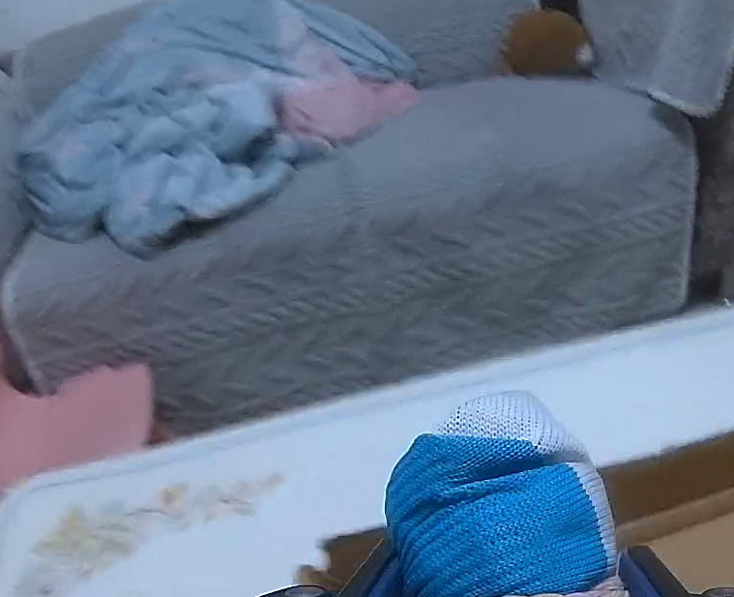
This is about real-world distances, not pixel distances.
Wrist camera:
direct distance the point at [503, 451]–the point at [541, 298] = 42 in
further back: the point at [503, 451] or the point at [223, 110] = the point at [223, 110]
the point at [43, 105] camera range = 56 in
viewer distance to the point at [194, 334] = 43 in
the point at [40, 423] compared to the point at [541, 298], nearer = the point at [40, 423]
